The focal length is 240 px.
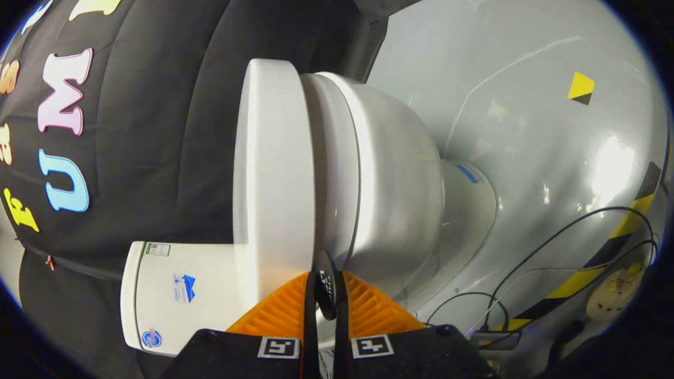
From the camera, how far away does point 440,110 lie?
0.420m

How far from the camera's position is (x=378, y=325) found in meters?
0.086

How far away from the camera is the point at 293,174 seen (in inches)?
4.77

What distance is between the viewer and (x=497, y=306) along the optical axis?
0.251 meters

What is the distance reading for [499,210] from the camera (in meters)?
0.299

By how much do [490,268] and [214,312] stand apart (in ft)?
1.452

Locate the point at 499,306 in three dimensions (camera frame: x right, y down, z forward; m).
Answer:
(0.234, 0.198, 0.248)

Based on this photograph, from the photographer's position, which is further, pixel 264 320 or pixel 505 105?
pixel 505 105

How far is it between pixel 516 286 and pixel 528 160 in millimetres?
201

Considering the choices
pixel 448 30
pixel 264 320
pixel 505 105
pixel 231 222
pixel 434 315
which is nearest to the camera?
pixel 264 320

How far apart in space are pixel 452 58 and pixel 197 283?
2.319 ft

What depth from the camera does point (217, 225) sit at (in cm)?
83.3

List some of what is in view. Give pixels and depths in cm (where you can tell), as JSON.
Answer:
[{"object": "glossy grey floor", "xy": [512, 86], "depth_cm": 27.8}, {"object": "round white socket", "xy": [613, 292]}, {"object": "small yellow-and-black marker", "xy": [580, 87]}, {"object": "thick white lid", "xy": [273, 158], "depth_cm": 11.9}]

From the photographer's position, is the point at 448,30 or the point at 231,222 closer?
the point at 448,30

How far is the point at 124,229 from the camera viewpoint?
2.201 feet

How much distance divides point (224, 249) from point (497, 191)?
509 millimetres

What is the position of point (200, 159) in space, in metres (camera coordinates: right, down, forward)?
(-0.432, -0.106, 0.678)

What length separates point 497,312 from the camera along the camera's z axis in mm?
247
